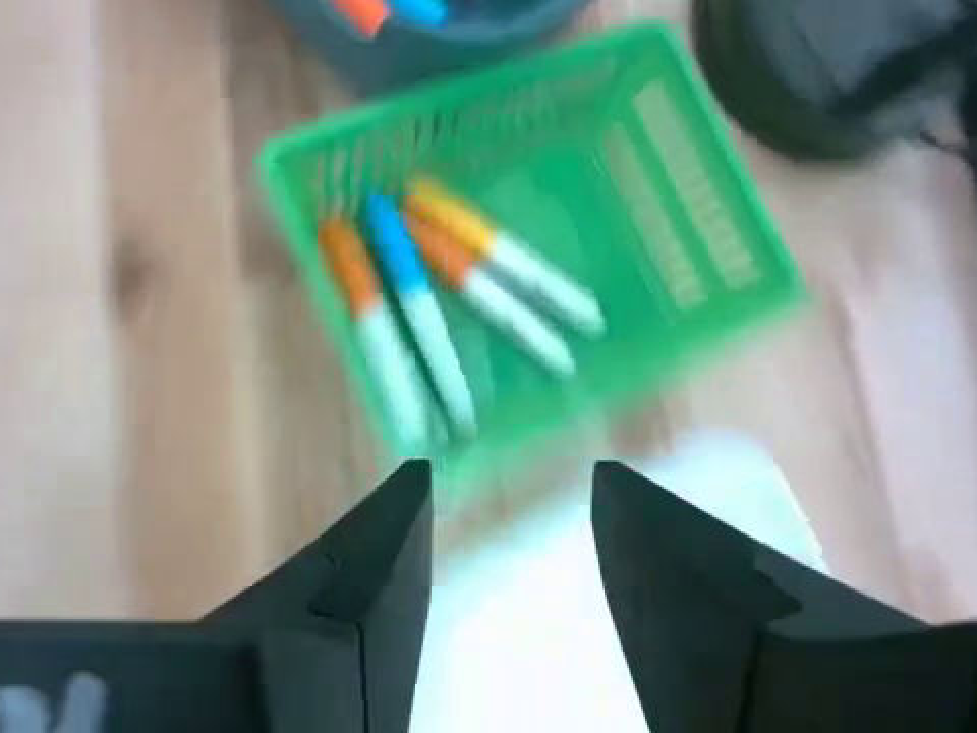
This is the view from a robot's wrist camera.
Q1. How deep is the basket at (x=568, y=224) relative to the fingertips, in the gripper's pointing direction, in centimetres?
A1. 17.3 centimetres

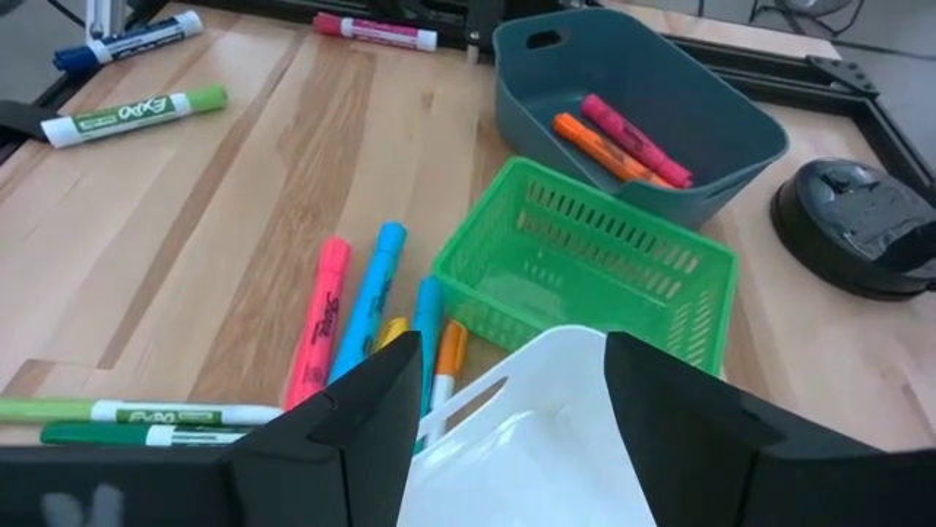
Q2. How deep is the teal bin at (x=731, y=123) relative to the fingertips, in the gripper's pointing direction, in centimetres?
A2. 26.8 centimetres

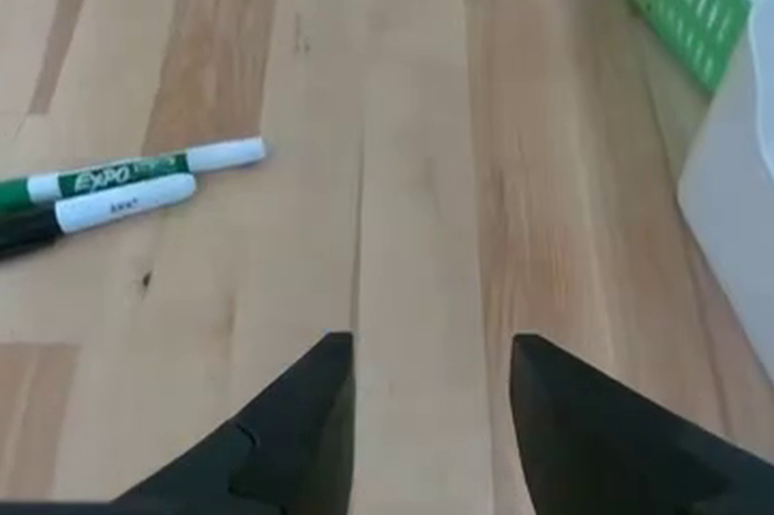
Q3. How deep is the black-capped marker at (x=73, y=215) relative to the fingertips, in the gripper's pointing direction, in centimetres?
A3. 14.4 centimetres

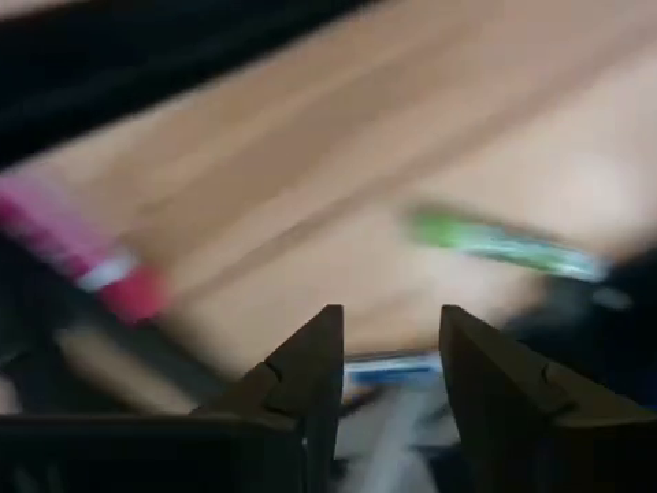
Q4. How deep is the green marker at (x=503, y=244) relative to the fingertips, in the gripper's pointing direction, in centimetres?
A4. 15.8 centimetres

